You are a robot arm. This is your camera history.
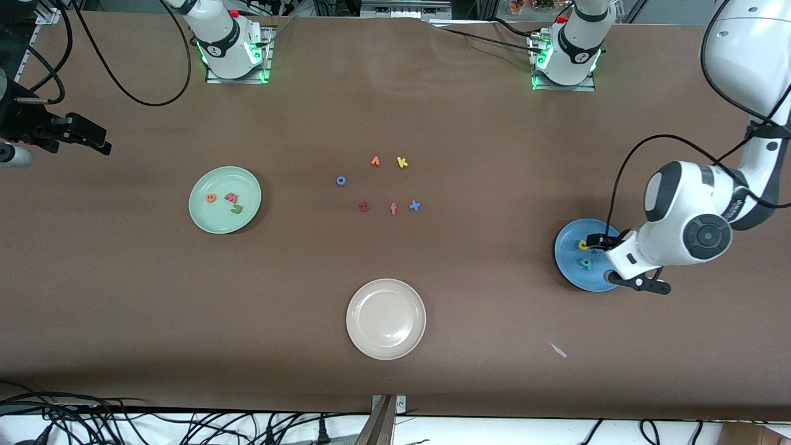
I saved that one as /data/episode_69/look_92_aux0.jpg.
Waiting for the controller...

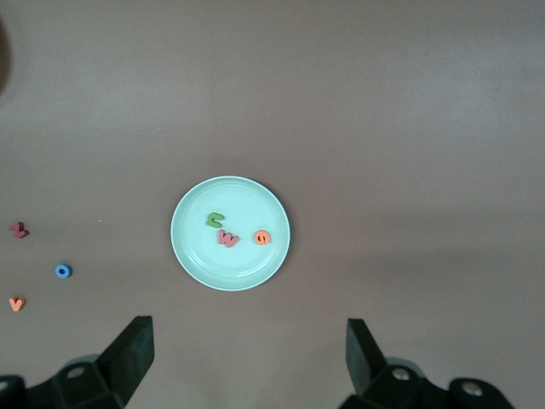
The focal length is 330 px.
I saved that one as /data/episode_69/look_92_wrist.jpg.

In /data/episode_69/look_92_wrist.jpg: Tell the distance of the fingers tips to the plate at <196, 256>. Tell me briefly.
42.8 cm in a straight line.
